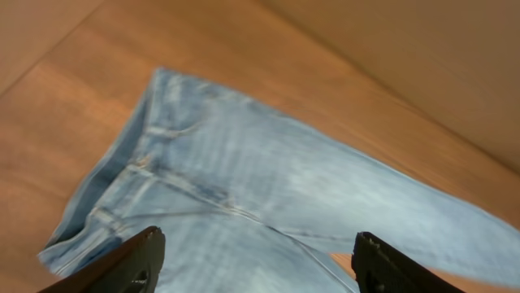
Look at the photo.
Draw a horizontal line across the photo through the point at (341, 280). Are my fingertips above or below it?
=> The fingertips appear above the point at (341, 280) in the photo.
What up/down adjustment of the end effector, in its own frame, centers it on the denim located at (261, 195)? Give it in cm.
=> Go 22.2 cm down.
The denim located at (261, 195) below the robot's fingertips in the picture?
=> No.
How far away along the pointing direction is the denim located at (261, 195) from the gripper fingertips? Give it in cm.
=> I'd say 32.6 cm.
